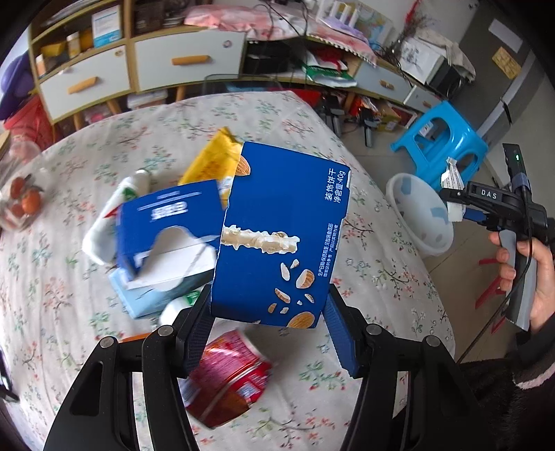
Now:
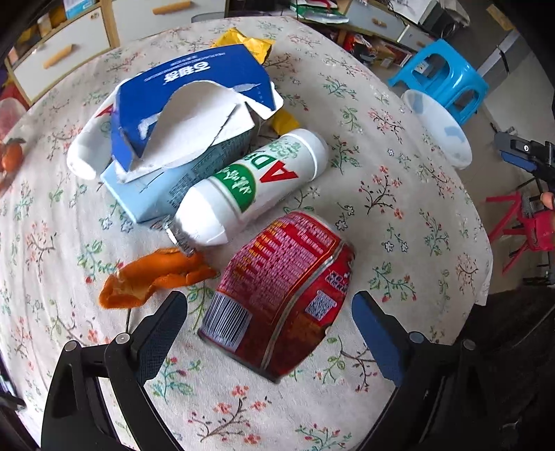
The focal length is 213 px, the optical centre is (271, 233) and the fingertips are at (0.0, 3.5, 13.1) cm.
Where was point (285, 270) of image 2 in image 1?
[223, 367]
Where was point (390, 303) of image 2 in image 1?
[317, 391]
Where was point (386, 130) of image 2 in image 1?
[352, 237]
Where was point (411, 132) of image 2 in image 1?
[381, 233]
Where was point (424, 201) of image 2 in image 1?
[374, 306]
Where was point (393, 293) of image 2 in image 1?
[321, 384]
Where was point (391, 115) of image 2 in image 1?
[362, 217]
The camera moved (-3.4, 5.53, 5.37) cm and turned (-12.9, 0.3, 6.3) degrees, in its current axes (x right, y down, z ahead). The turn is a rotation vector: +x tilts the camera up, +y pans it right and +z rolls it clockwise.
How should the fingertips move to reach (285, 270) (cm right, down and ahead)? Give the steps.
Same point in image 1: (223, 367)
Lens distortion: too large to triangulate
Depth ~ 10.3 cm
Right of the camera = (x - centre x) * depth / focal length = (285 - 271) * 10.3 / 213 = 0.7 cm
Down from the camera = (y - centre y) * depth / focal length = (270 - 233) * 10.3 / 213 = 1.8 cm
Offset = (right, down, depth) - fingertips = (0.7, 1.8, 10.3) - (0.0, 3.5, 13.1) = (0.7, -1.7, -2.8) cm
Between the fingers? no
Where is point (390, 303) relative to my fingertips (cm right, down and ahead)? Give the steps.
Same point in image 1: (317, 391)
Lens distortion: significant, but it mostly cancels in the depth
Corrected for the turn = (317, 391) rotated by (12.9, -0.3, -6.3) degrees = (323, 321)
Disparity in x = 323 - 390 = -67 px
Pixels from centre = 323 - 271 = 52 px
Depth = (focal length * move right - pixels from centre * move ahead) / disparity = (213 * (-3.4) - 52 * 5.37) / (-67) = (-724.2 - 279.24) / (-67) = -1003.44 / (-67) = 15.0 cm
Right of the camera ~ 9.9 cm
Down from the camera ~ 5.7 cm
Offset = (right, down, depth) - fingertips = (9.9, 5.7, 15.0) - (0.0, 3.5, 13.1) = (9.9, 2.2, 1.9) cm
Between the fingers? no
